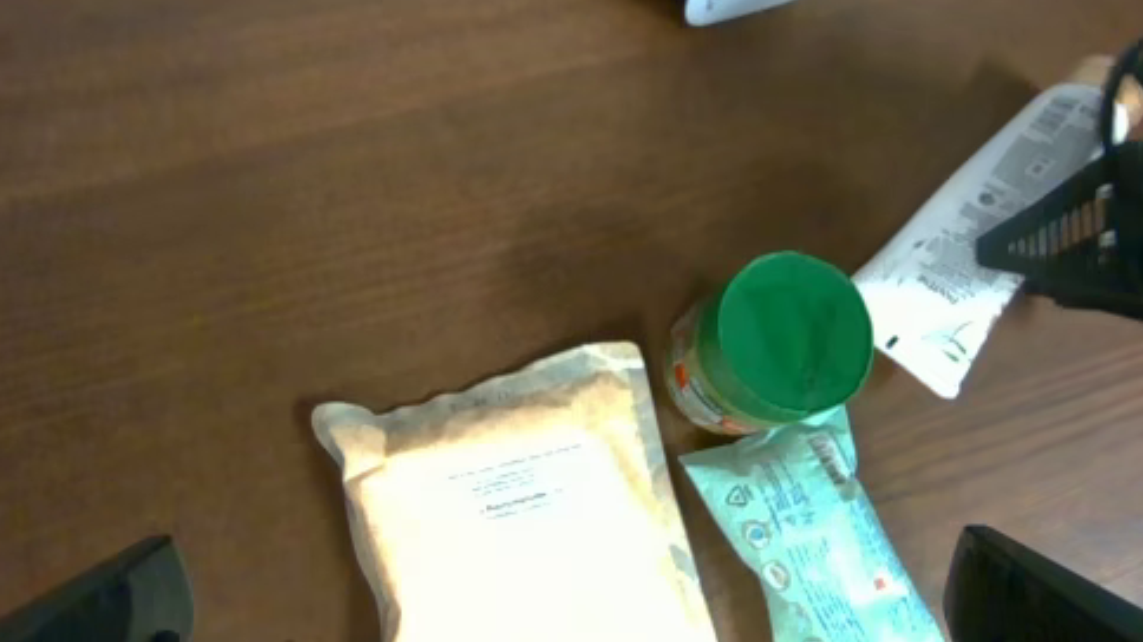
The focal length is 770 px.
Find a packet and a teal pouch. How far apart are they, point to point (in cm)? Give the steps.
Packet: pixel (516, 518), depth ≈ 32.5 cm
Teal pouch: pixel (858, 633), depth ≈ 32.1 cm
Gap in the image plane ≈ 15.2 cm
Depth gap = 32.5 - 32.1 = 0.4 cm
Total distance = √(gap in the image plane² + depth gap²) = √(15.2² + 0.4²) = 15.2 cm
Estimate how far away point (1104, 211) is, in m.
0.342
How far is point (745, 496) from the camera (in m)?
0.335
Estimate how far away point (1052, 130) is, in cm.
40.8
